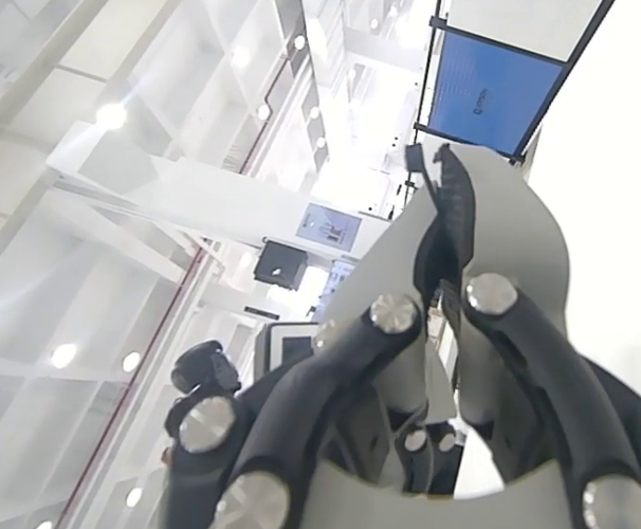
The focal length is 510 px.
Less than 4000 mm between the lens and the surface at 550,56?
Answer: Yes
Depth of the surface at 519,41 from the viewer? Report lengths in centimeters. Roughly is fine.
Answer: 262
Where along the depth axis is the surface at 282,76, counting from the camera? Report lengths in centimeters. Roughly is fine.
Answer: 896
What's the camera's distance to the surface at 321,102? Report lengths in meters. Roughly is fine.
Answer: 8.72
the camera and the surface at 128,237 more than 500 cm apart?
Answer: Yes
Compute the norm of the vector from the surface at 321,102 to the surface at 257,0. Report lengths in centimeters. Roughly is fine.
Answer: 197
